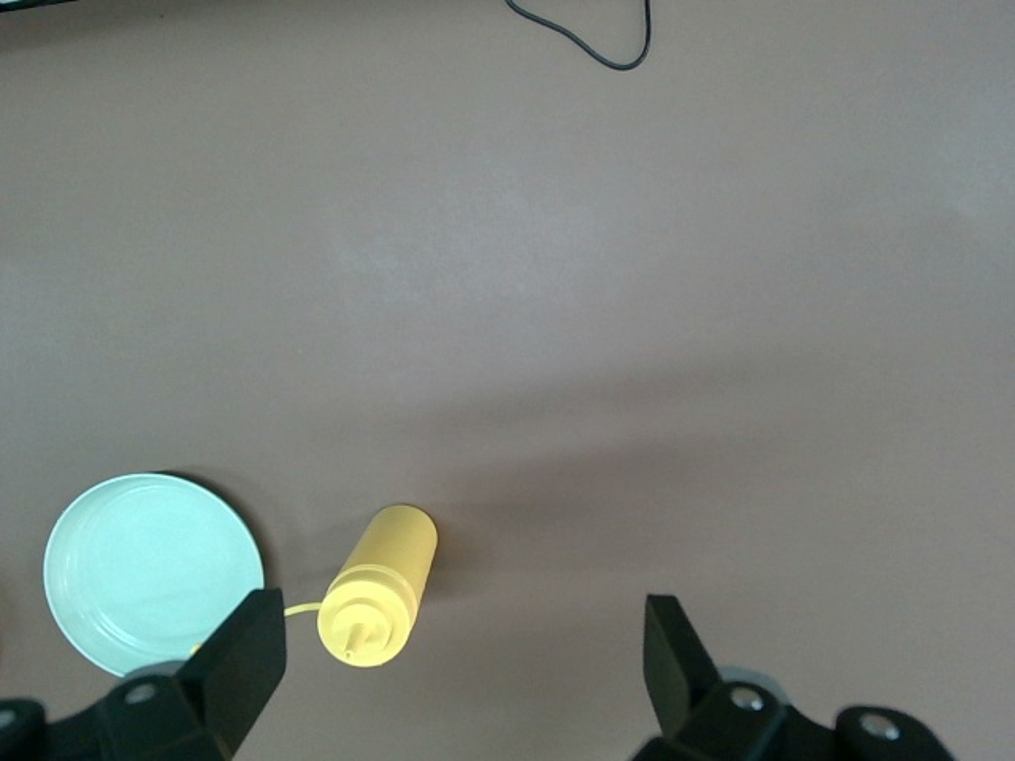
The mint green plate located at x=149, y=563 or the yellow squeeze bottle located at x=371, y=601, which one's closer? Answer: yellow squeeze bottle
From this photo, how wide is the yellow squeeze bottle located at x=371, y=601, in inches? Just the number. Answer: 2.3
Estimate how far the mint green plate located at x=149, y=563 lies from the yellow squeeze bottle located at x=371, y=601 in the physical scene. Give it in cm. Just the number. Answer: 29.0
